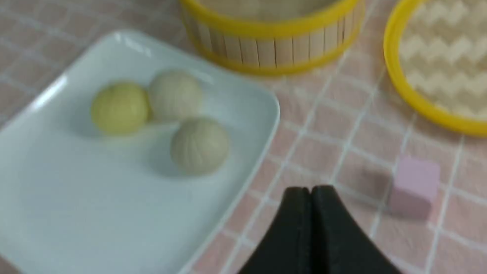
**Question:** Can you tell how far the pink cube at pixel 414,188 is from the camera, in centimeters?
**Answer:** 36.8

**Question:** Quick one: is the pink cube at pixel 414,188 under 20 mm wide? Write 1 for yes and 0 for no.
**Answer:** 0

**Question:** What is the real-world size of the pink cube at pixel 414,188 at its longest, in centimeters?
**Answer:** 5.0

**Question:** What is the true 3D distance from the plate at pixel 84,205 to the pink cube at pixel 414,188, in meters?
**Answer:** 0.290

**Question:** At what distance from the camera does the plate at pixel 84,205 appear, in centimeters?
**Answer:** 40.6

